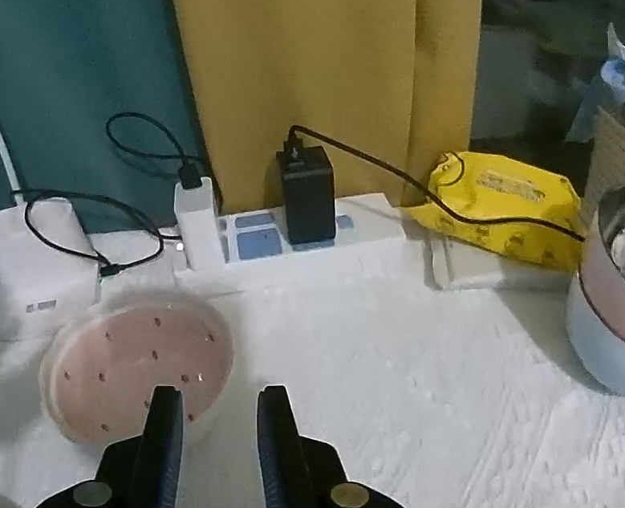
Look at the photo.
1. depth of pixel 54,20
310 mm
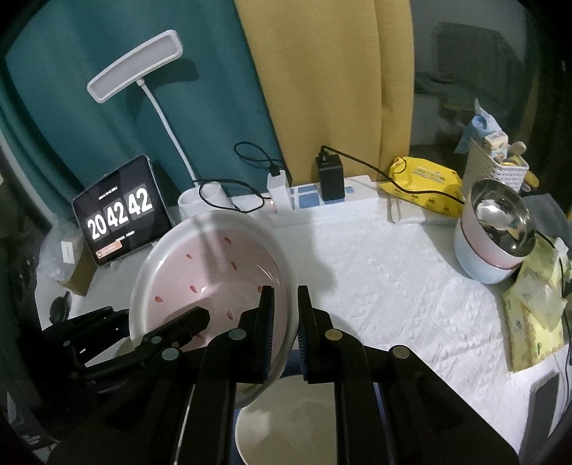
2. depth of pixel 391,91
238 mm
